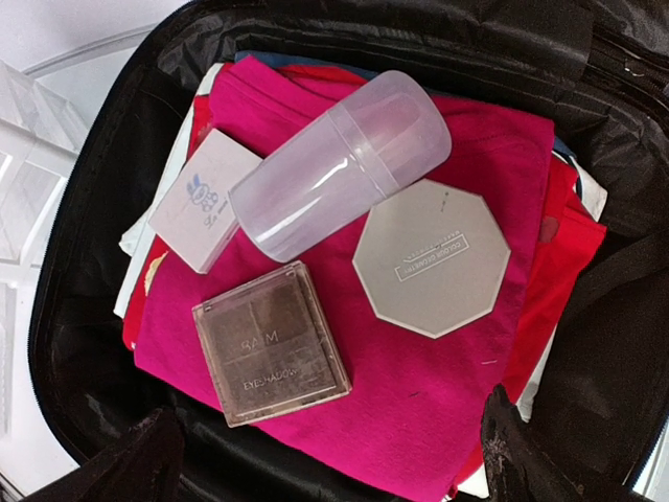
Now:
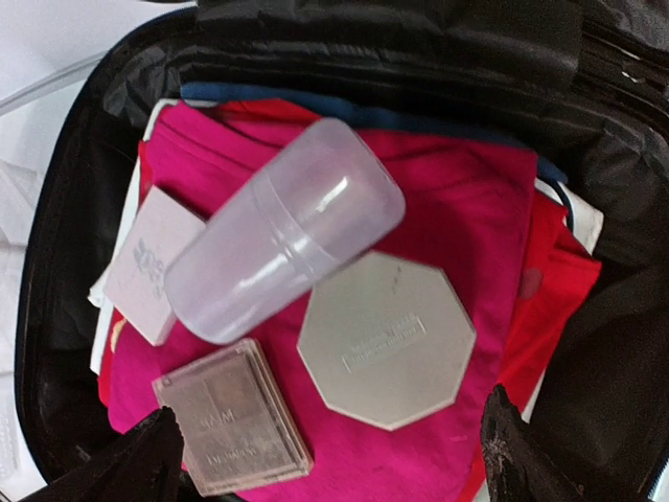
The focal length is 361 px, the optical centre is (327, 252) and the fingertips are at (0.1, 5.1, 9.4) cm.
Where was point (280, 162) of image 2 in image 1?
[355, 98]
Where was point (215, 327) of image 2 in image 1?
[278, 240]
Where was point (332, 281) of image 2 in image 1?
[388, 204]
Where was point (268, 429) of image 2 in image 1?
[312, 348]
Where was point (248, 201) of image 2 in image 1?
[323, 126]
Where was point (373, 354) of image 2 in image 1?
[423, 265]
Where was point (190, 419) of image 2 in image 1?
[230, 344]
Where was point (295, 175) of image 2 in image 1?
[369, 106]
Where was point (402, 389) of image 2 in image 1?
[447, 298]
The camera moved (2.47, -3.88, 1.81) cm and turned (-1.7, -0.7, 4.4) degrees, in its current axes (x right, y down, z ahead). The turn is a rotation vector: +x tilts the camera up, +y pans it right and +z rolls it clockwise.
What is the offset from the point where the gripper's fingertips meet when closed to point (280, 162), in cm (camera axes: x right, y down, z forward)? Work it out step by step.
In image 1: (355, 98)
Lens distortion: too large to triangulate
Estimated depth ≈ 12.2 cm
Right of the camera = (x − centre x) × depth / focal length = (280 − 327) × 12.2 / 361 = -1.6 cm
Down from the camera = (y − centre y) × depth / focal length = (162 − 252) × 12.2 / 361 = -3.0 cm
From the fingertips = (right, down, depth) − fingertips = (-1.6, -3.0, 12.2) − (0.1, 5.1, 9.4) = (-1.7, -8.1, 2.8) cm
Between the fingers? no
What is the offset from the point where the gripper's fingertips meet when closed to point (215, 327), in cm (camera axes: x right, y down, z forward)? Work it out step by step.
In image 1: (278, 240)
Lens distortion: small
Corrected for the turn = (278, 240) rotated by (1.7, 0.7, -4.4) degrees = (281, 233)
Shift in y = 233 − 327 = -94 px
Pixels from centre = 233 − 252 = -19 px
Depth = (focal length × move down − pixels from centre × move ahead) / shift = (361 × (-3.88) − (-19) × 1.81) / (-94) = (-1400.68 − (-34.39)) / (-94) = -1366.29 / (-94) = 14.5 cm
Right of the camera ≈ -4.7 cm
Down from the camera ≈ 3.2 cm
From the fingertips = (right, down, depth) − fingertips = (-4.7, 3.2, 14.5) − (0.1, 5.1, 9.4) = (-4.8, -1.9, 5.1) cm
Between the fingers? no
